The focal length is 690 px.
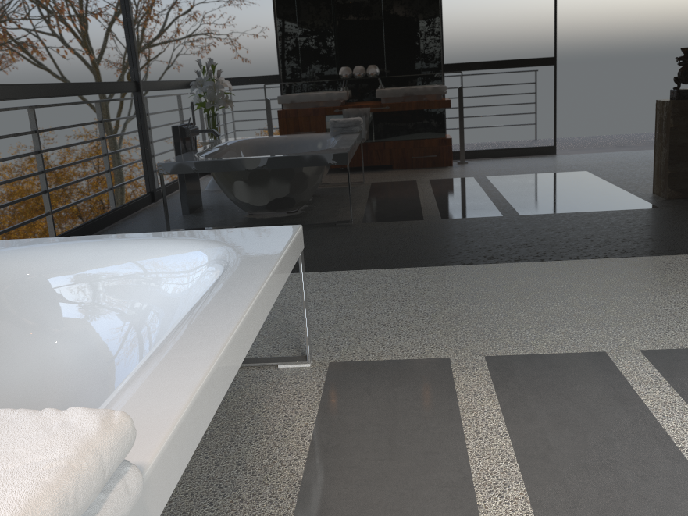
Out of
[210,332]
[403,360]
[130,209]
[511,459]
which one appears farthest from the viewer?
[130,209]

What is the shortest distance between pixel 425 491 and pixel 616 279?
1907mm

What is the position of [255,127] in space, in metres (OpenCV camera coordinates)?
(-0.45, -0.66, 3.52)

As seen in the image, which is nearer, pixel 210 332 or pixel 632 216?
pixel 210 332

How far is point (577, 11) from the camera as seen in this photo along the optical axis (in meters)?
3.27

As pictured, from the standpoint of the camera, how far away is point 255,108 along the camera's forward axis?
3499 mm

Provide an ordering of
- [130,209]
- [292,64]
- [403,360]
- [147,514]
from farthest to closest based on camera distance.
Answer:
[130,209] > [292,64] > [403,360] > [147,514]

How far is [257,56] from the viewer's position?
3434mm

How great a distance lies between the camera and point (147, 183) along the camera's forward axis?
364cm

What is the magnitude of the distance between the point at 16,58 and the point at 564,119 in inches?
109

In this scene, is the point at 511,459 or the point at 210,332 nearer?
the point at 210,332

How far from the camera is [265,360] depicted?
2.52 m

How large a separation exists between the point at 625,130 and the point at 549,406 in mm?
1879

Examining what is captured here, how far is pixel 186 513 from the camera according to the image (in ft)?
5.53

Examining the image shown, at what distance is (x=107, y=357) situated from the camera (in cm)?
228

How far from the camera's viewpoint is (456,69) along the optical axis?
11.1 ft

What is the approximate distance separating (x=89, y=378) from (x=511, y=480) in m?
1.36

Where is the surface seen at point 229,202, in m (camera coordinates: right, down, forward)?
(-0.60, -0.29, 3.63)

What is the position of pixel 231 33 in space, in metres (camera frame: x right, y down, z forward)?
(-0.55, -1.11, 3.41)

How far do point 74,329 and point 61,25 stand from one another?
6.15 ft

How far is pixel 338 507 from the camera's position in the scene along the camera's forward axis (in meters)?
1.66

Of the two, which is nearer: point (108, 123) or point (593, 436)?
point (593, 436)

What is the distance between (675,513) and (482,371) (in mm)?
861
